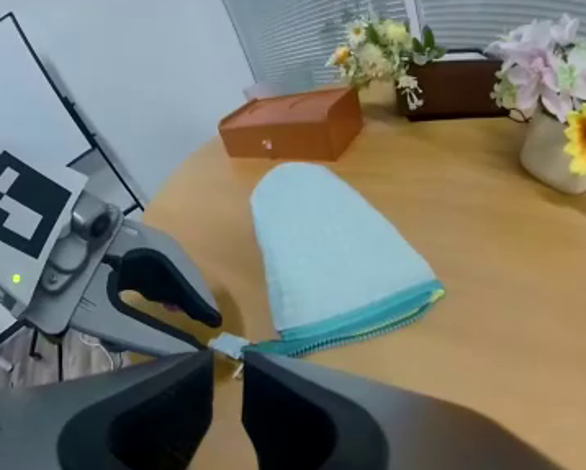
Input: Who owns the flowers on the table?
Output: I can't tell from the photo who owns them.
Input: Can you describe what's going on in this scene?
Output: A light-blue zippered pouch lies on a wooden table, with a gripper at its zipper end and another gripper's dark fingers in the foreground. Behind it are an orange-brown box, a dark brown container and some flower arrangements. A pale wall and window blinds are in the background.
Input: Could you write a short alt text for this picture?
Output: Robot grippers work near a zippered fabric item on a wooden table decorated with flowers.
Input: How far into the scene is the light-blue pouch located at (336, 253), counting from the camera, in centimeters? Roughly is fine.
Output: 23
